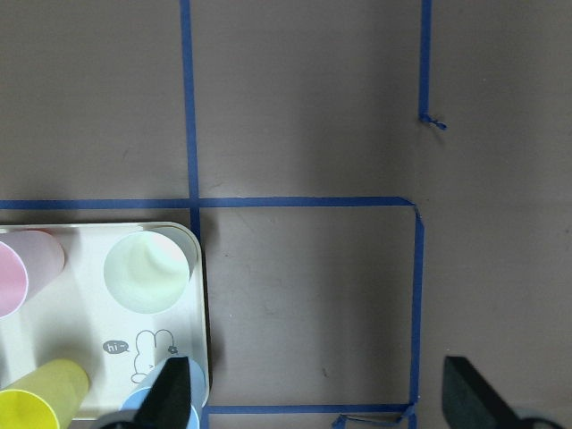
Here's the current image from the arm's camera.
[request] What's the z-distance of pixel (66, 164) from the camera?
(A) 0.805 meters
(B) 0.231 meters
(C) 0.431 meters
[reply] (C) 0.431 meters
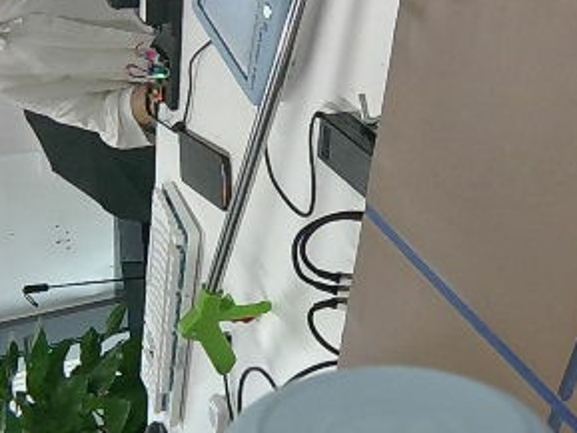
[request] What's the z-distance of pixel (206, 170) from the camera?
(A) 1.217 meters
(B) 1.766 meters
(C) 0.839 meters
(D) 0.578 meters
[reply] (A) 1.217 meters
